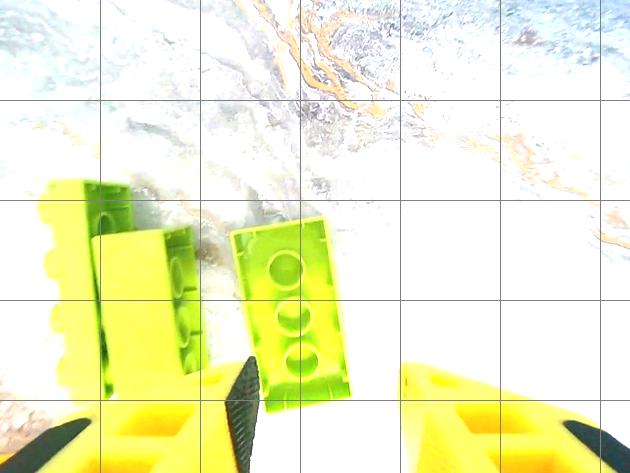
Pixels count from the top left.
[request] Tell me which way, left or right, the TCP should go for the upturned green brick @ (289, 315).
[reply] left
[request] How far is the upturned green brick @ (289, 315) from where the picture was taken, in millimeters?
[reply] ~130 millimeters
